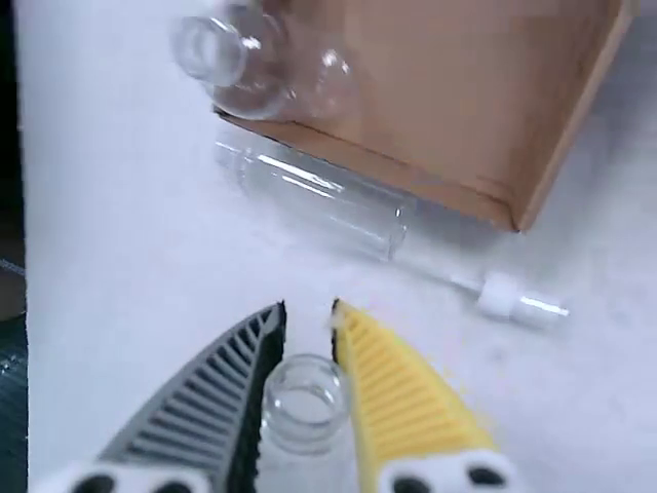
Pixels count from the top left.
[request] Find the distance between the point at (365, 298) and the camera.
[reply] 27.3 centimetres
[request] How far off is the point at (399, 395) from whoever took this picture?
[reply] 10.2 centimetres
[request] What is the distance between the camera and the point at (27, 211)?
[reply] 34.5 centimetres
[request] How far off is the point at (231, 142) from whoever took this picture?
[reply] 27.9 centimetres
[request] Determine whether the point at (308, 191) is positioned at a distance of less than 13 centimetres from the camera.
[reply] Nope
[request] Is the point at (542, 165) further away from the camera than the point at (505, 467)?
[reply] Yep
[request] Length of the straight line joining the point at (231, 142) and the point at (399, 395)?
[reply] 21.4 centimetres
